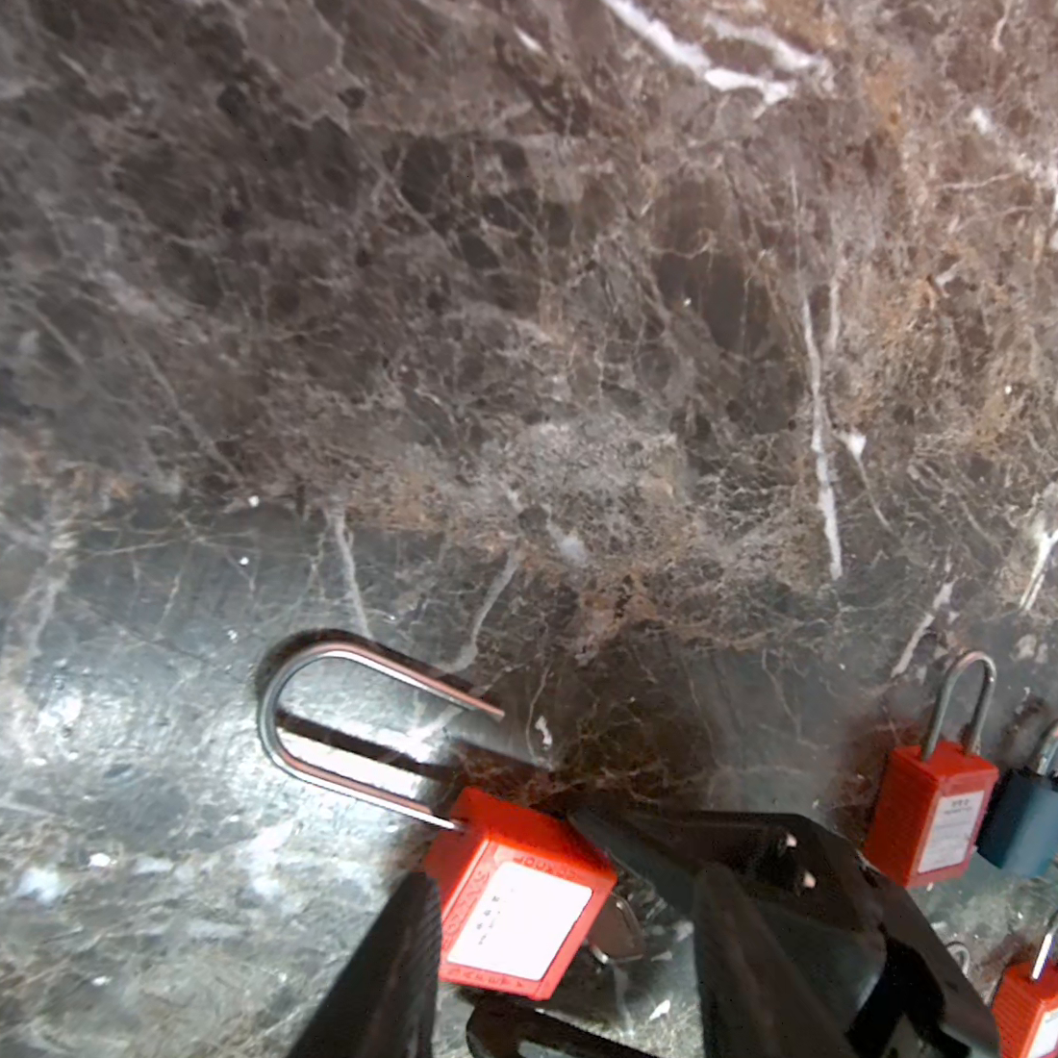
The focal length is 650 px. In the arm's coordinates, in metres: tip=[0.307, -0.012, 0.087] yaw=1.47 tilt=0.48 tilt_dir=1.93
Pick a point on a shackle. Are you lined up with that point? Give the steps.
Shackle: at (340, 648)
Spot straight below the gripper: (424, 680)
Gap right in the image ≈ -0.019 m
Gap up in the image ≈ 0.011 m
Image right, in the arm's axes = (cos(yaw), sin(yaw)) = (cos(1.47), sin(1.47)) = (0.101, 0.995)
Image up, in the arm's axes = (-sin(yaw), cos(yaw)) = (-0.995, 0.101)
Move = gap right × image right + gap up × image up = -0.019 × (0.101, 0.995) + 0.011 × (-0.995, 0.101) = (-0.013, -0.018) m
Target = tip + move = (0.307, -0.012) + (-0.013, -0.018) = (0.294, -0.030) m
Length of the move = √((-0.013)² + (-0.018)²) = 0.022 m
Lined up (within 0.02 m)? 0.022 ≥ 0.02, so no
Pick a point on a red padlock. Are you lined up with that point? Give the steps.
Red padlock: at (1038, 994)
Spot straight below the gripper: (424, 680)
Gap right in the image ≈ 0.301 m
Gap up in the image ≈ -0.226 m
Image right, in the arm's axes = (cos(yaw), sin(yaw)) = (cos(1.47), sin(1.47)) = (0.101, 0.995)
Image up, in the arm's axes = (-sin(yaw), cos(yaw)) = (-0.995, 0.101)
Move = gap right × image right + gap up × image up = 0.301 × (0.101, 0.995) + (-0.226) × (-0.995, 0.101) = (0.255, 0.277) m
Target = tip + move = (0.307, -0.012) + (0.255, 0.277) = (0.562, 0.265) m
Length of the move = √(0.255² + 0.277²) = 0.377 m
Lined up (within 0.02 m)? 0.377 ≥ 0.02, so no
